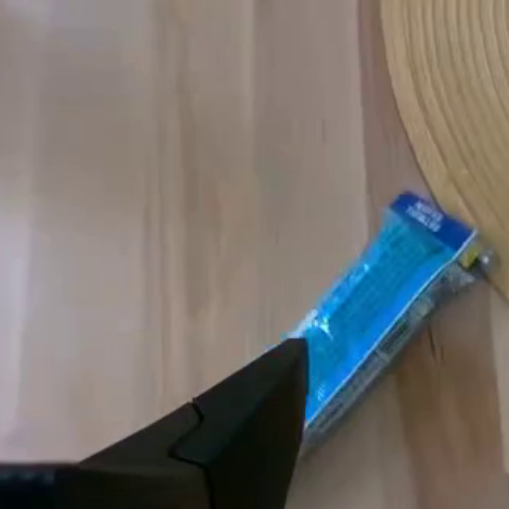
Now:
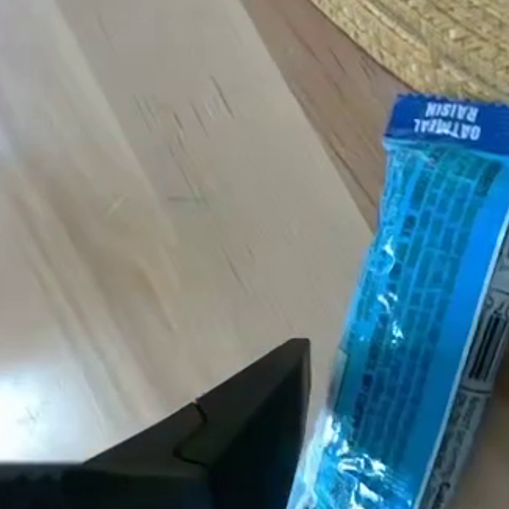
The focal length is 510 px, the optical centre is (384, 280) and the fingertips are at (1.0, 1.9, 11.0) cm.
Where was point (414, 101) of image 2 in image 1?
[412, 197]
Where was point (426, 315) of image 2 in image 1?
[372, 305]
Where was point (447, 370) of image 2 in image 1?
[371, 339]
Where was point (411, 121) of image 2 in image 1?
[406, 206]
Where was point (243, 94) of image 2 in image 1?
[336, 136]
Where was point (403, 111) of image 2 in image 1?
[404, 199]
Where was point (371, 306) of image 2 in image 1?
[344, 291]
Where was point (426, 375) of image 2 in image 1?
[359, 336]
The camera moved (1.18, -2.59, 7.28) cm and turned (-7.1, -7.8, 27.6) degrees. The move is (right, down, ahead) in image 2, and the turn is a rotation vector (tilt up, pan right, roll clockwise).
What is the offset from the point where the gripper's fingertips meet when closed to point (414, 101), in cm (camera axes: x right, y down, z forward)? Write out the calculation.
Match in image 1: (412, 197)
Lens distortion: too large to triangulate
Estimated depth ≈ 10.1 cm
Right of the camera = (x − centre x) × depth / focal length = (414 − 384) × 10.1 / 510 = 0.6 cm
Down from the camera = (y − centre y) × depth / focal length = (101 − 280) × 10.1 / 510 = -3.5 cm
From the fingertips = (right, down, depth) − fingertips = (0.6, -3.5, 10.1) − (1.0, 1.9, 11.0) = (-0.4, -5.4, -0.9) cm
Between the fingers? no
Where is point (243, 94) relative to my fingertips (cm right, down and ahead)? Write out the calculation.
Match in image 1: (336, 136)
Lens distortion: small
Without the rotation = (336, 136) rotated by (7.1, 7.8, -27.6) degrees = (324, 94)
Disparity in x = 324 − 243 = 81 px
Pixels from centre = 324 − 384 = -60 px
Depth = (focal length × move right − pixels from centre × move ahead) / disparity = (510 × 1.18 − (-60) × 7.28) / 81 = (601.8 − (-436.8)) / 81 = 1038.6 / 81 = 12.8 cm
Right of the camera = (x − centre x) × depth / focal length = (243 − 384) × 12.8 / 510 = -3.5 cm
Down from the camera = (y − centre y) × depth / focal length = (94 − 280) × 12.8 / 510 = -4.7 cm
From the fingertips = (right, down, depth) − fingertips = (-3.5, -4.7, 12.8) − (1.0, 1.9, 11.0) = (-4.5, -6.6, 1.8) cm
Between the fingers? no
